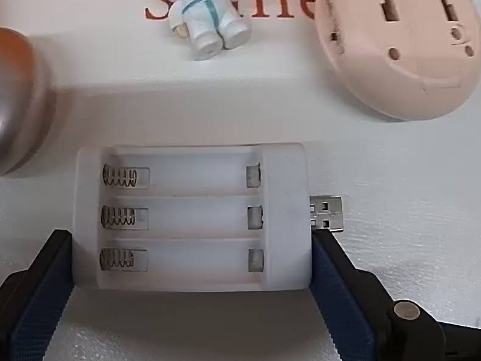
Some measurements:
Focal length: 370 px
- right or left: where does the small silver USB plug at pixel <326, 209> have to go to get to the white plastic three-slot battery holder at pixel <191, 215>?
- left
- Does the white plastic three-slot battery holder at pixel <191, 215> stay within the width that fits between gripper fingers opened to 10 cm?
- yes
